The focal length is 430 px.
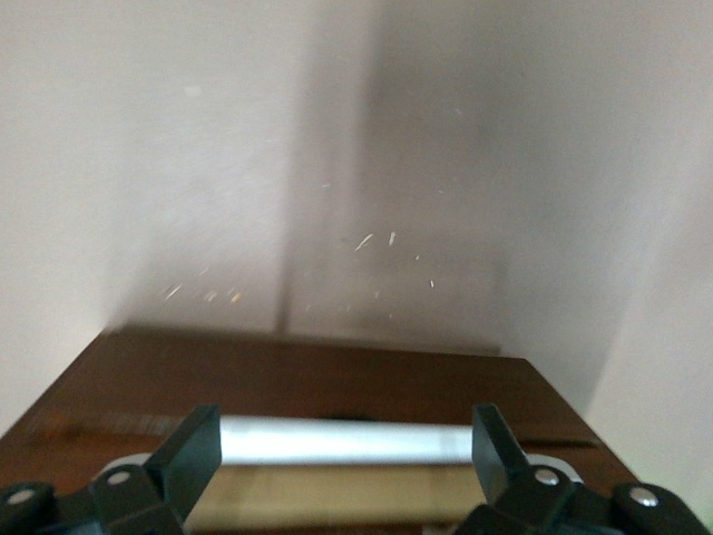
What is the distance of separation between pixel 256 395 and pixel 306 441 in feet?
0.235

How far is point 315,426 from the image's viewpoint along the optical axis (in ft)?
0.700

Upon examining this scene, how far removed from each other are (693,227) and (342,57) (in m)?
0.313

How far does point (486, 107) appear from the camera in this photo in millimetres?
301

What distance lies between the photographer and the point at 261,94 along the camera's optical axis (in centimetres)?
27.9

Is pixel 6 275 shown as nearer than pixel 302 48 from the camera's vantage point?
No

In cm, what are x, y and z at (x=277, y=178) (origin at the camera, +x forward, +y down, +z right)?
(29.9, -6.5, -5.7)

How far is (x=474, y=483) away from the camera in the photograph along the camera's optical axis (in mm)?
210

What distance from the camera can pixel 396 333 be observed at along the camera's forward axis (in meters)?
0.351

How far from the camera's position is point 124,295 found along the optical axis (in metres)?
0.313

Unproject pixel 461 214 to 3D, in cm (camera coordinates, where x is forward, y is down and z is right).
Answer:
(32.5, -4.3, 7.6)

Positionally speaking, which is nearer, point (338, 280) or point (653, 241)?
point (338, 280)

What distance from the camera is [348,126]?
0.962ft

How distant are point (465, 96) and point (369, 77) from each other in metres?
0.068

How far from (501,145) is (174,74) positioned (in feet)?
0.740

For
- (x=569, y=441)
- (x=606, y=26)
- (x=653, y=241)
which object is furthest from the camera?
(x=653, y=241)

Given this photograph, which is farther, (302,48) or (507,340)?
(507,340)

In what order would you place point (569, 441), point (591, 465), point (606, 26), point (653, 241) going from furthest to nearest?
point (653, 241)
point (606, 26)
point (569, 441)
point (591, 465)

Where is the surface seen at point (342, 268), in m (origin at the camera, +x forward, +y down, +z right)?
(0.327, -0.003, -0.013)

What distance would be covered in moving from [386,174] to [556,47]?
0.144 m

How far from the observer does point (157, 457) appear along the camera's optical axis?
12.0 centimetres

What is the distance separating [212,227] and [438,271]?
0.172 m

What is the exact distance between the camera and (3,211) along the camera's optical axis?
285 mm
